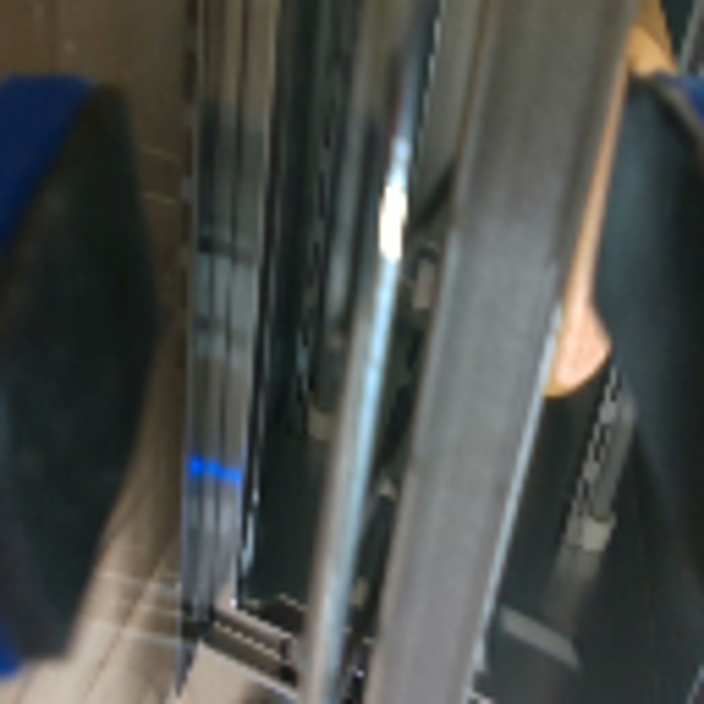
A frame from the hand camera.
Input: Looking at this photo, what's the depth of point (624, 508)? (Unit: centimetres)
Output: about 33.0 cm
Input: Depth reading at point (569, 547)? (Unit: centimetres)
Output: about 32.2 cm
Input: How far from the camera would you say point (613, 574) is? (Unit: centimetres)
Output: about 31.3 cm
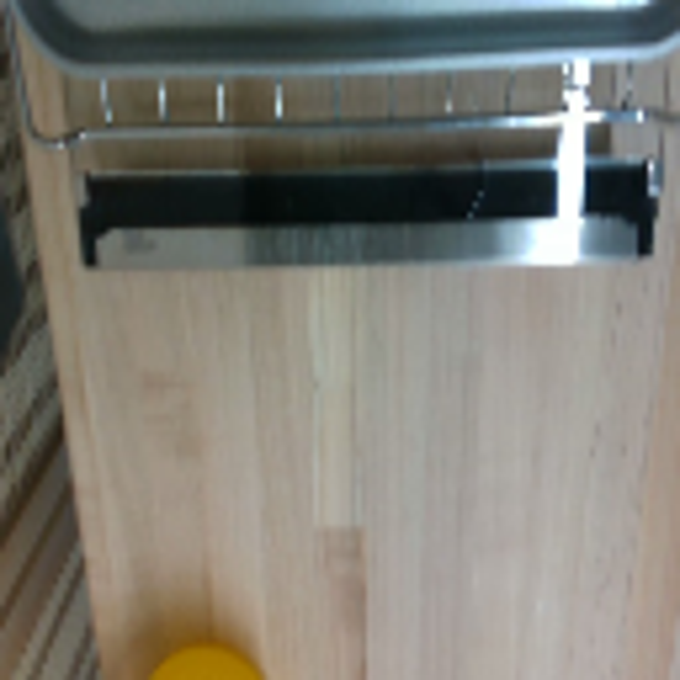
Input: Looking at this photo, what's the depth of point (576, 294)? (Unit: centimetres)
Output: about 35.0 cm
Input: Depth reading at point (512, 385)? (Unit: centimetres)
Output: about 36.8 cm
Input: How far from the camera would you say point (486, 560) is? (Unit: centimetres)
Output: about 40.3 cm
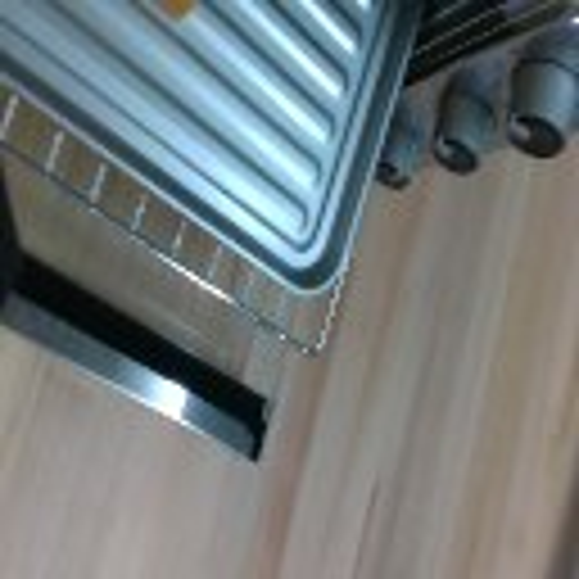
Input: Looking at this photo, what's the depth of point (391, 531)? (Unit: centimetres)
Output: about 46.6 cm
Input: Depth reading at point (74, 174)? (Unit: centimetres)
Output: about 33.8 cm
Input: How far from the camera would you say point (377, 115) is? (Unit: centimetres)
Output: about 34.4 cm
